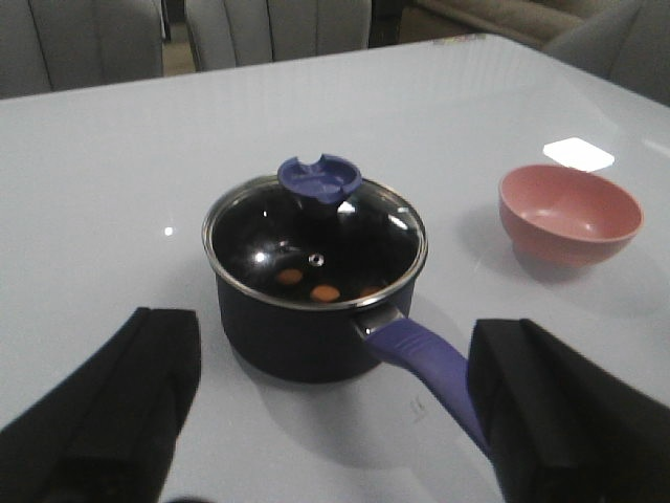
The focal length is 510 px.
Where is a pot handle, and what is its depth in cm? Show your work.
Position in the image: (401, 343)
Endpoints: (429, 389), (460, 354)
Span in the image = √((460 − 429)² + (389 − 354)²) = 47 px
Real span ≈ 2.8 cm
Distance from the camera = focal length × real span ÷ span in the image = 510 × 2.8 ÷ 47 = 30.4 cm
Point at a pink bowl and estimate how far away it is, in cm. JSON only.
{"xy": [563, 215], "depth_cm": 55.4}
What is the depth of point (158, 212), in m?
0.554
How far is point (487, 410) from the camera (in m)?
0.098
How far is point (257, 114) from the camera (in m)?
0.760
